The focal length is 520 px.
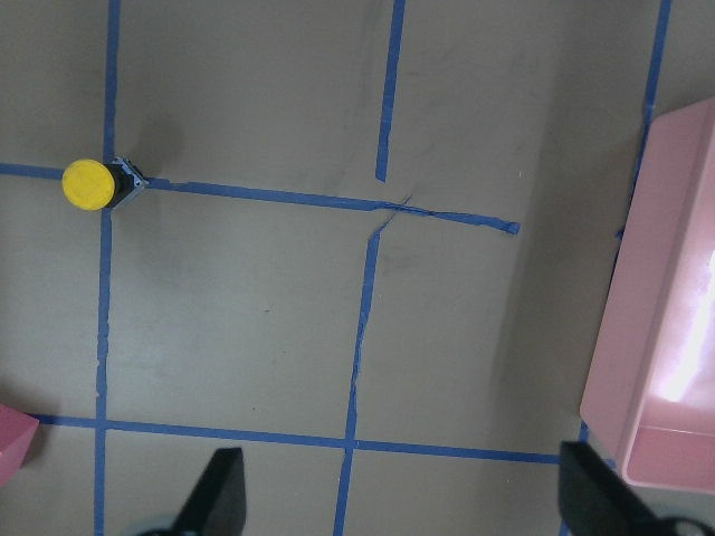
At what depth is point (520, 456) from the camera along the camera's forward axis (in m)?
0.535

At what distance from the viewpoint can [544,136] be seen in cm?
47.9

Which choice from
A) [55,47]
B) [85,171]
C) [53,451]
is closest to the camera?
[85,171]

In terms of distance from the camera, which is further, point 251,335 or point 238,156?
point 251,335

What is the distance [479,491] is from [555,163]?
0.340 meters

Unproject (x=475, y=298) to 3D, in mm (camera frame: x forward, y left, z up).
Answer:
(503, -112, -30)

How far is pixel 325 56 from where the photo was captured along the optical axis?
45.8cm

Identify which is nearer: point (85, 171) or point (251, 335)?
point (85, 171)

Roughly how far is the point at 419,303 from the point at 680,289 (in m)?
0.257

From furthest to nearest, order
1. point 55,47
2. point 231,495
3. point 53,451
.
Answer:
point 53,451
point 55,47
point 231,495

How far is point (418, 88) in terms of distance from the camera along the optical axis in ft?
1.530

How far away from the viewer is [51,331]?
492mm

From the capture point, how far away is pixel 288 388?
51.2cm

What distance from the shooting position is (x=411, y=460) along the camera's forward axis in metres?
0.530

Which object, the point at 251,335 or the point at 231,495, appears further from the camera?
the point at 251,335

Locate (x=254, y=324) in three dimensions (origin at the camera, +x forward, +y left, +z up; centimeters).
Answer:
(49.9, 10.1, -5.4)

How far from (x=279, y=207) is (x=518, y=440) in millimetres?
336

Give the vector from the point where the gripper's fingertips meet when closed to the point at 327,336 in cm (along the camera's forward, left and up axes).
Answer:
(34.4, 4.3, -0.9)

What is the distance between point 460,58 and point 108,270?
376mm

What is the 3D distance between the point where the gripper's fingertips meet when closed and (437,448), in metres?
0.396

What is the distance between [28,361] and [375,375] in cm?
33.5

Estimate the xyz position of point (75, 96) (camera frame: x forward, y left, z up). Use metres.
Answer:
(0.455, 0.250, 0.151)

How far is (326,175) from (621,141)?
276 mm

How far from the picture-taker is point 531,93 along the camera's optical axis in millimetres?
471

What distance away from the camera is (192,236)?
0.481 metres

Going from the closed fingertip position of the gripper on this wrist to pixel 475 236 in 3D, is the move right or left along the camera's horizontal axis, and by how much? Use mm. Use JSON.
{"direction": "right", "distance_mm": 98}

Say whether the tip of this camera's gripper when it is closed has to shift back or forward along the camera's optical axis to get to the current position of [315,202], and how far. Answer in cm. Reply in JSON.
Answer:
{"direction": "forward", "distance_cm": 32.0}
